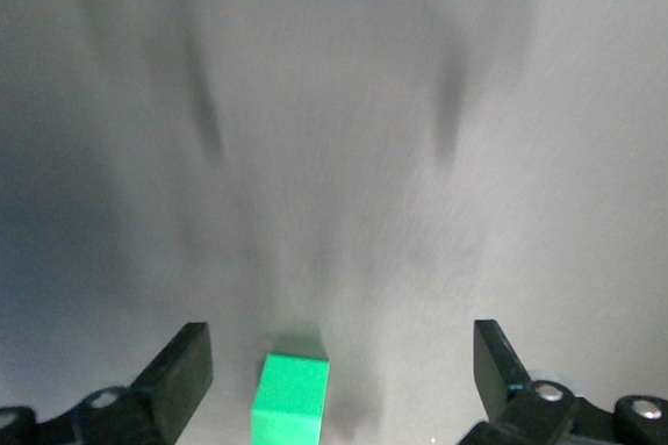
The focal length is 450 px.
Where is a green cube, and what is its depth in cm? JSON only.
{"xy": [292, 390], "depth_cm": 23.9}
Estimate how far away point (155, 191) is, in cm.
20.7
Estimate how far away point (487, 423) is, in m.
0.089
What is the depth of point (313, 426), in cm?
23.0
